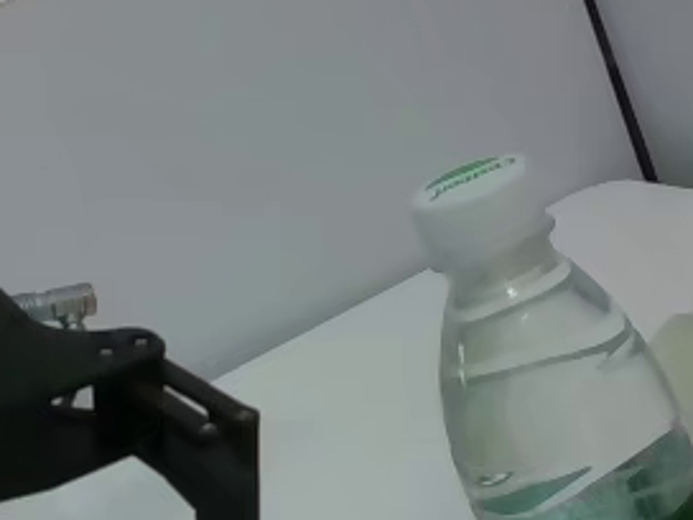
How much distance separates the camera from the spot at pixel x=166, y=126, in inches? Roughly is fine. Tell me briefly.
The spot at pixel x=166, y=126 lies at roughly 34 in from the camera.
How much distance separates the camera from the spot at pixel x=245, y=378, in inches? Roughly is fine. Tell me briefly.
The spot at pixel x=245, y=378 lies at roughly 34 in from the camera.
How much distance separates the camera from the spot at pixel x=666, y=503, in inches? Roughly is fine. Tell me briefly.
The spot at pixel x=666, y=503 lies at roughly 16 in from the camera.
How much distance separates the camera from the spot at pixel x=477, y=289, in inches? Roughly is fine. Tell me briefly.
The spot at pixel x=477, y=289 lies at roughly 16 in from the camera.
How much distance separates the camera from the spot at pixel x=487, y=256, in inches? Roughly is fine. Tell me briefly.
The spot at pixel x=487, y=256 lies at roughly 15 in from the camera.
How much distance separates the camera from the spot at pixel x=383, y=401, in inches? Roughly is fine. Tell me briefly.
The spot at pixel x=383, y=401 lies at roughly 30 in from the camera.
